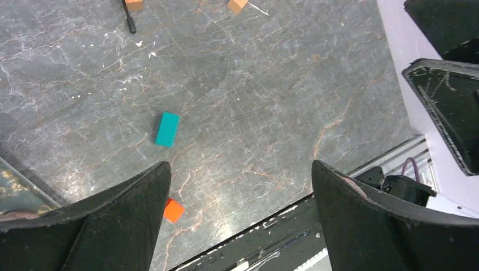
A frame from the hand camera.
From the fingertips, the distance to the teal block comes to 24.7 cm.
